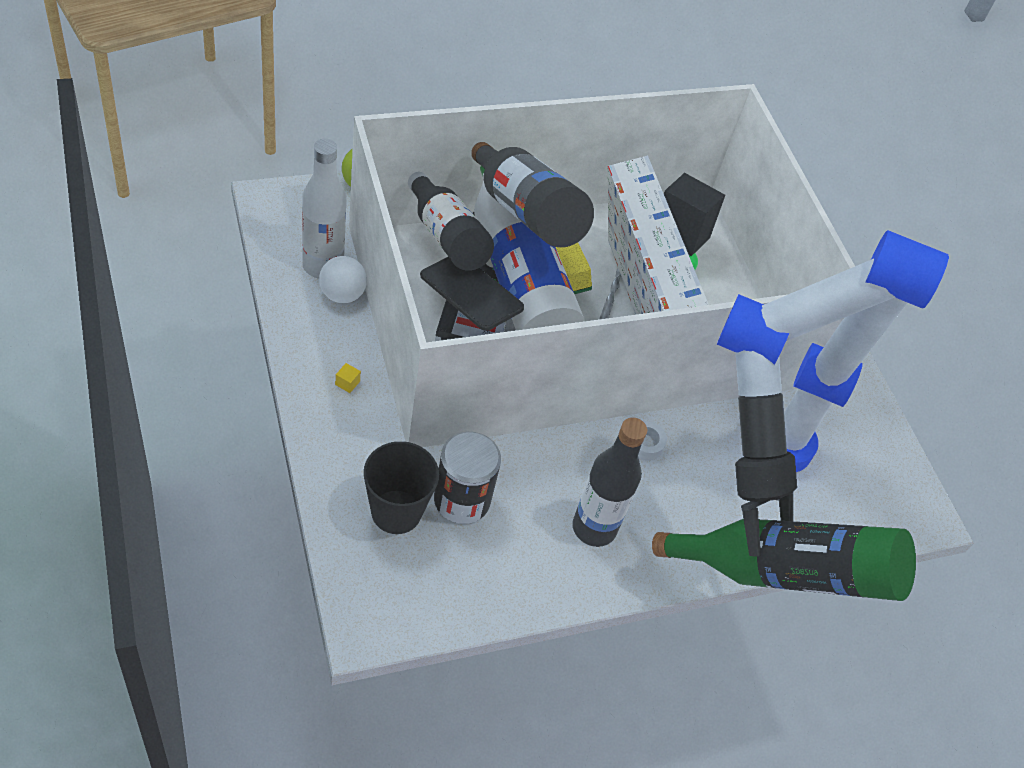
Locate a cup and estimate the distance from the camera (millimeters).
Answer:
(399,484), 1542 millimeters

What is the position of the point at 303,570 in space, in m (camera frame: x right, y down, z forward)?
(-0.414, 0.370, 2.396)

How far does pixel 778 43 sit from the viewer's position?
3.610 m

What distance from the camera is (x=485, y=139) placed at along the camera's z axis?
172.2 centimetres

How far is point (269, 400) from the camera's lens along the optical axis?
2.618 metres

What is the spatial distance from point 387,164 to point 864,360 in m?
0.759

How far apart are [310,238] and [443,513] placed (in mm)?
440

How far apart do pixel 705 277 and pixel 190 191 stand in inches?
61.59

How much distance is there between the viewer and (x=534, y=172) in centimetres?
149.5

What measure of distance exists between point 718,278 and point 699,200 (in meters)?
0.145

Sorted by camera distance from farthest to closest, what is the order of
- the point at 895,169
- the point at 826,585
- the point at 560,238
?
the point at 895,169 > the point at 560,238 > the point at 826,585

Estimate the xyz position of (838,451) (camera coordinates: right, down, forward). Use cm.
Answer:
(45.8, 9.5, 169.2)

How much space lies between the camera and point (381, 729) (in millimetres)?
2232

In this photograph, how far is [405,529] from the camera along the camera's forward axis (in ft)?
4.951

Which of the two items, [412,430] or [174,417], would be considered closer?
[412,430]

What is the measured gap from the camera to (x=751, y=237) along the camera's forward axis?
184.6 cm

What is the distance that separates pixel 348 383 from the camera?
1617mm

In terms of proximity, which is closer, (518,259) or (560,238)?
(560,238)
